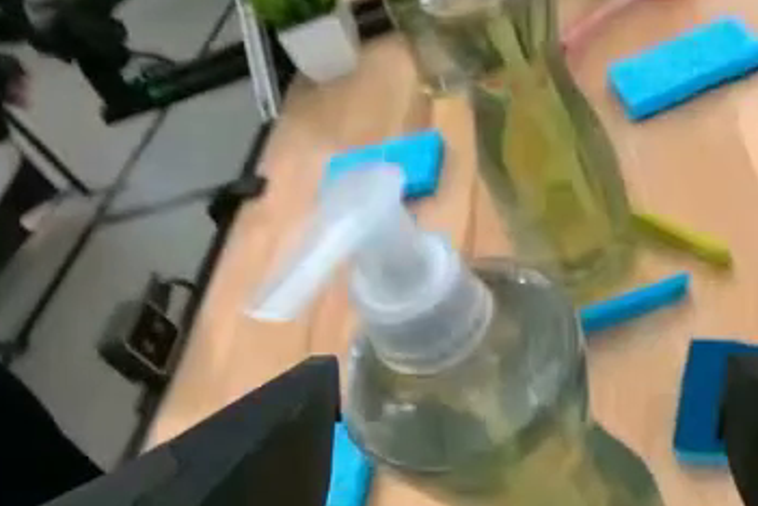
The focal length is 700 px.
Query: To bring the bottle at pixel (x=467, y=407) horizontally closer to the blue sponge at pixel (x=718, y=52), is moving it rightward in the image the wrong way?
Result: No.
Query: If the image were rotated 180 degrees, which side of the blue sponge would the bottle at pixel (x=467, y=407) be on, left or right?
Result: Right.
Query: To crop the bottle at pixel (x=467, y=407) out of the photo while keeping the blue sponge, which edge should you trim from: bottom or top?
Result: Bottom.
